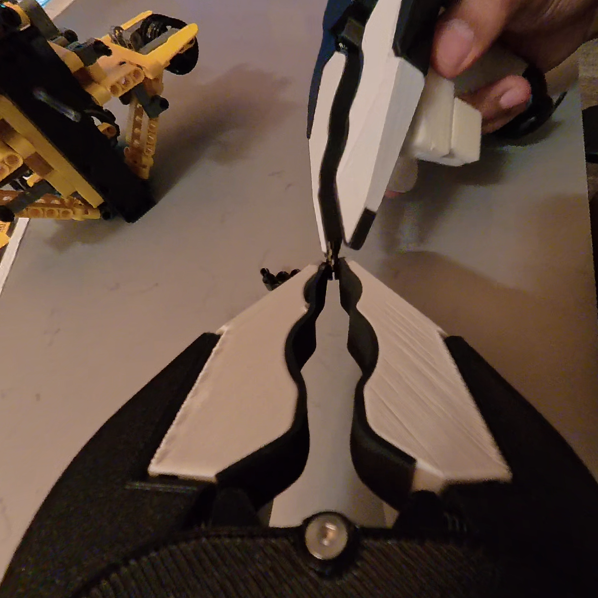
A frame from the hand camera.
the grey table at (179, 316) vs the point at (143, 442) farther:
grey table at (179, 316)
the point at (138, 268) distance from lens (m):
0.246
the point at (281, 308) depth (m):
0.108
